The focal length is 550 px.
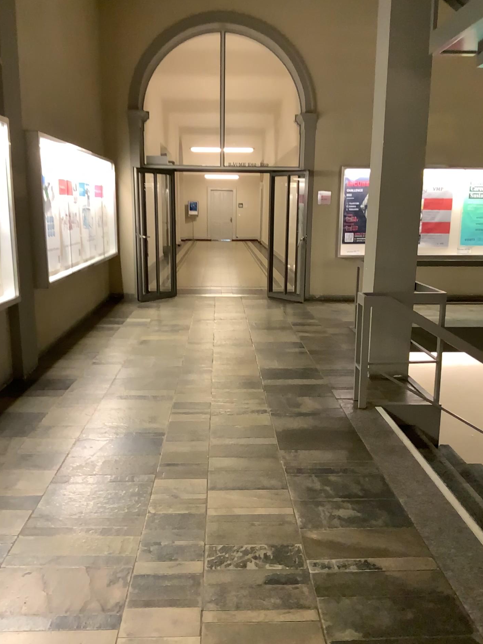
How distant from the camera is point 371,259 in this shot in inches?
172

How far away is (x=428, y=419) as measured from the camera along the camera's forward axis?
4.36 meters

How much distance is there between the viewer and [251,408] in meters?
4.27

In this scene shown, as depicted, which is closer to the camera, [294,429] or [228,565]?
[228,565]

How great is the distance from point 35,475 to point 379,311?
267 cm

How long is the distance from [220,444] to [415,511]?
1310 mm

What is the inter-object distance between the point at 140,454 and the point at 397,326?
2.20m

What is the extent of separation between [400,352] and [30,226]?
329 cm

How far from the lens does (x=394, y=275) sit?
14.4 ft

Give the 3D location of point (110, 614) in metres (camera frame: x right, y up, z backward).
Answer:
(-0.50, -1.12, -2.11)

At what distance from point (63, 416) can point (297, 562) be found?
7.42 feet

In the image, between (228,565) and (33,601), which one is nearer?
(33,601)

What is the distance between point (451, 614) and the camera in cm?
214

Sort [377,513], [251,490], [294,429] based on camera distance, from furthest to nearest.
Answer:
[294,429] → [251,490] → [377,513]

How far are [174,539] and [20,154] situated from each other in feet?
11.2

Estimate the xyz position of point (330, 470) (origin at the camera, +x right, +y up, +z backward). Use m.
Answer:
(0.54, -0.89, -3.29)

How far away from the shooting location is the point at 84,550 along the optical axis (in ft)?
8.19

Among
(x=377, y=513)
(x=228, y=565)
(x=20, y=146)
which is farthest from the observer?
(x=20, y=146)

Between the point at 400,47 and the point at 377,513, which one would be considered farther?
the point at 400,47

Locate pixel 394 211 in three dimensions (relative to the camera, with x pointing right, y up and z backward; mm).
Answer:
(1266, 914, -4493)

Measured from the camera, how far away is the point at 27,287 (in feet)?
15.2

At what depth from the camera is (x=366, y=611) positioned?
2.16 metres

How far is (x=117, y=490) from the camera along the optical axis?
9.85 feet
